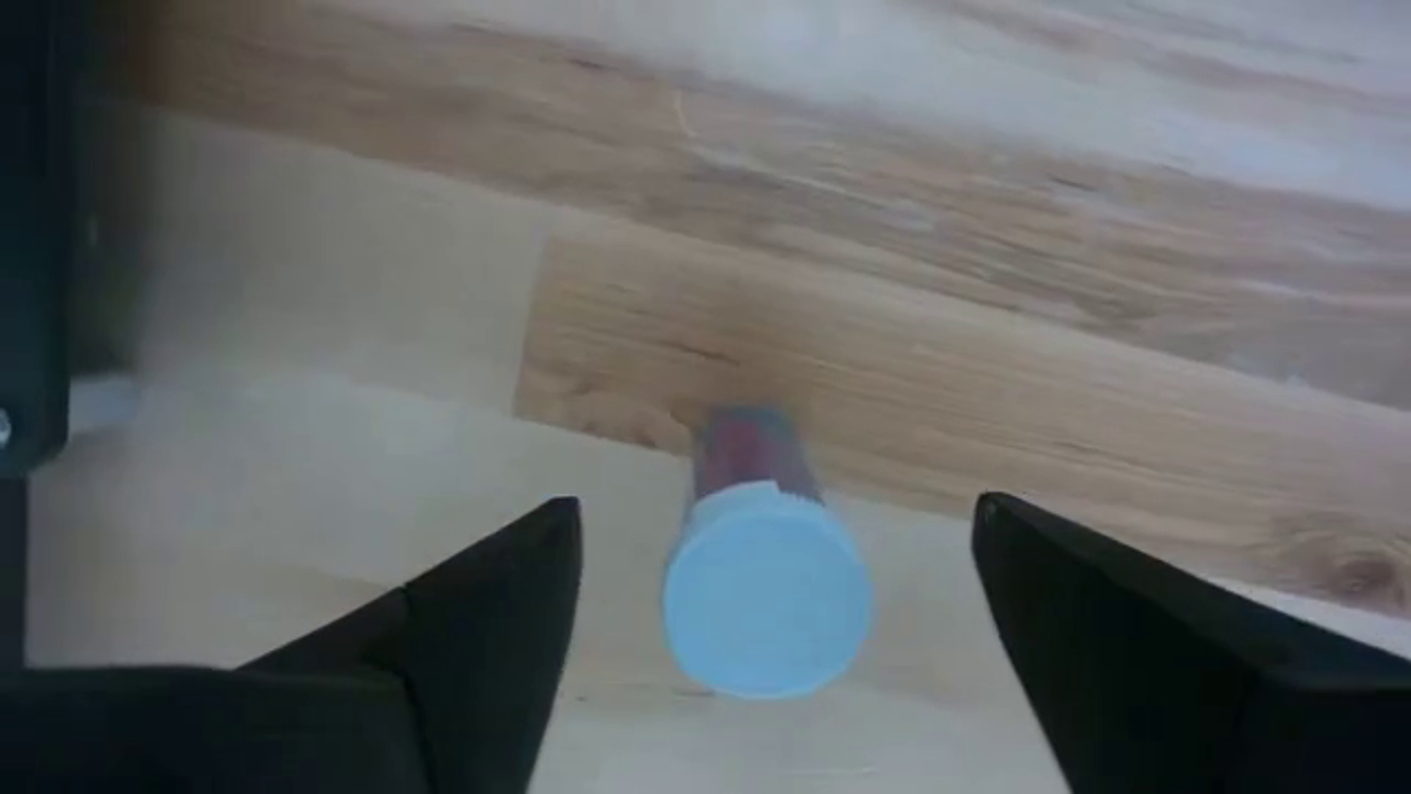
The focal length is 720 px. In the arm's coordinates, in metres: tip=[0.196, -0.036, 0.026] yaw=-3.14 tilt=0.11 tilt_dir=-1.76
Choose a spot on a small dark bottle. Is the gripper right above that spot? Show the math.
Small dark bottle: at (761, 552)
Where the gripper would land: (778, 529)
Gap right in the picture ≈ -0.005 m
Gap up in the picture ≈ 0.008 m (measured parallel to the ground, though from here the point appears below the landing spot)
Picture right, in the arm's axes = (cos(yaw), sin(yaw)) = (cos(-3.14), sin(-3.14)) = (-1.000, -0.002)
Picture up, in the arm's axes = (-sin(yaw), cos(yaw)) = (0.002, -1.000)
Move = gap right × picture right + gap up × picture up = -0.005 × (-1.000, -0.002) + 0.008 × (0.002, -1.000) = (0.005, -0.008) m
New position = tip + move = (0.196, -0.036) + (0.005, -0.008) = (0.201, -0.044) m
Distance to move = √(0.005² + (-0.008)²) = 0.009 m
Lined up (within 0.02 m)? 0.009 < 0.02, so yes
